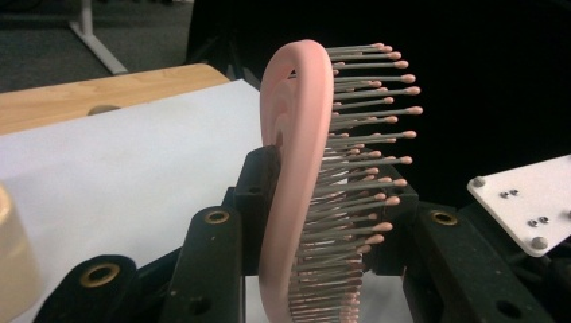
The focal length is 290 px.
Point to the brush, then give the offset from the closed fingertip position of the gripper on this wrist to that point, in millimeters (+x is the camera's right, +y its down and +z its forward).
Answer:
(296, 154), offset (-7, -9, -48)

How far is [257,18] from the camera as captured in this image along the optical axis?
1245 millimetres

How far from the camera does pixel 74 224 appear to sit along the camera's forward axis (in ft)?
0.872

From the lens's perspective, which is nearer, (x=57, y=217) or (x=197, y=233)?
(x=197, y=233)

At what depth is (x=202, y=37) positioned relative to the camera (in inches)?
54.70

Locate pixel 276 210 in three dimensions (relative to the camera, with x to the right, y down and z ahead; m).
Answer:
(-0.002, 0.011, 0.068)

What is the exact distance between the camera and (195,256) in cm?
6.0

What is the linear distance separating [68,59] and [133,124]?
1.325 metres

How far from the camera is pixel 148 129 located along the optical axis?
0.383 metres

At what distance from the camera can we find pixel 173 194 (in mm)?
327

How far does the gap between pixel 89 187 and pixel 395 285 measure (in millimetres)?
358

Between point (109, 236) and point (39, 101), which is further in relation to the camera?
point (39, 101)

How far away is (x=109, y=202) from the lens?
0.960ft

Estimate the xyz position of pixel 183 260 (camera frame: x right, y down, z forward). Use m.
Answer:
(-0.020, 0.020, 0.059)

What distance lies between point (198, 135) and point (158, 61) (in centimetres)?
143.3

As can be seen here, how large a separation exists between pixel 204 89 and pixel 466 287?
1.620 ft

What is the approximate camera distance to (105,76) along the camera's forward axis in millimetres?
1360

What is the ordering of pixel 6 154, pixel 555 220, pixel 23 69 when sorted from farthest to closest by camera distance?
1. pixel 23 69
2. pixel 6 154
3. pixel 555 220
